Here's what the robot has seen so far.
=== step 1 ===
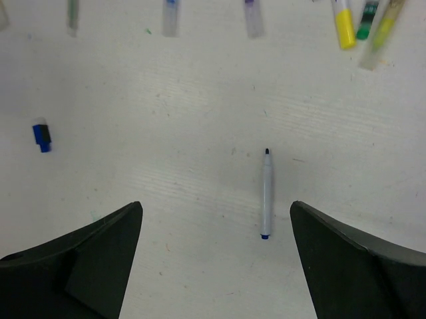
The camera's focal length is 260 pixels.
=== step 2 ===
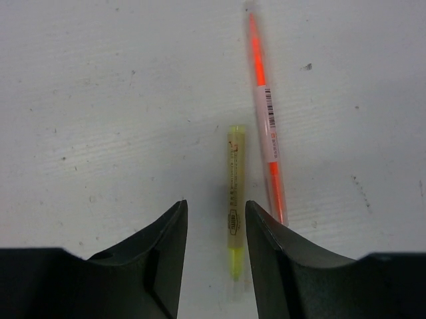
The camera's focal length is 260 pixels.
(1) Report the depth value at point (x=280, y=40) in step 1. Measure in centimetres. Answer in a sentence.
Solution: Seen from the camera, point (x=280, y=40) in step 1 lies at a depth of 24.6 cm.
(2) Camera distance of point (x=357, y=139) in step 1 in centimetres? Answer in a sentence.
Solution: The z-distance from the camera to point (x=357, y=139) in step 1 is 23.6 cm.
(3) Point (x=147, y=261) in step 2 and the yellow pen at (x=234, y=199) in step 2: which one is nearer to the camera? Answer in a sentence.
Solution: The nearer to the camera, of point (x=147, y=261) in step 2 and the yellow pen at (x=234, y=199) in step 2, is point (x=147, y=261) in step 2.
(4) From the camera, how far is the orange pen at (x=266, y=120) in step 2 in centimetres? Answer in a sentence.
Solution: The depth of the orange pen at (x=266, y=120) in step 2 is 16.9 cm.
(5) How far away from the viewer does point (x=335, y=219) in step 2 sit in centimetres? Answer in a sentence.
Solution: Point (x=335, y=219) in step 2 is at a depth of 17.7 cm.
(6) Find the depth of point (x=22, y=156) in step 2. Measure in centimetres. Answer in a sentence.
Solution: Point (x=22, y=156) in step 2 appears at a camera distance of 18.5 cm.
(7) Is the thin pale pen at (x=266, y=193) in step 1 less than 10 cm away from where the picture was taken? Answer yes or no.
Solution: No.
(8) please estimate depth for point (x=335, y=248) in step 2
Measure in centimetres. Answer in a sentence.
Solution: Looking through the camera, point (x=335, y=248) in step 2 is about 17.9 cm away.
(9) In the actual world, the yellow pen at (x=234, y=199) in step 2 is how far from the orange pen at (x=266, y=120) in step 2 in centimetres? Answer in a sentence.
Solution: Measured in 3D, the distance from the yellow pen at (x=234, y=199) in step 2 to the orange pen at (x=266, y=120) in step 2 is 5.7 cm.
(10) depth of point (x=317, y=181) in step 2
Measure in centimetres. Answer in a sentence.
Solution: Point (x=317, y=181) in step 2 lies at roughly 17.5 cm from the camera.
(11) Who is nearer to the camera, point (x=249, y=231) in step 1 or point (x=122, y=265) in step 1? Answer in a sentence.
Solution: Between point (x=249, y=231) in step 1 and point (x=122, y=265) in step 1, the one closer to the camera is point (x=122, y=265) in step 1.
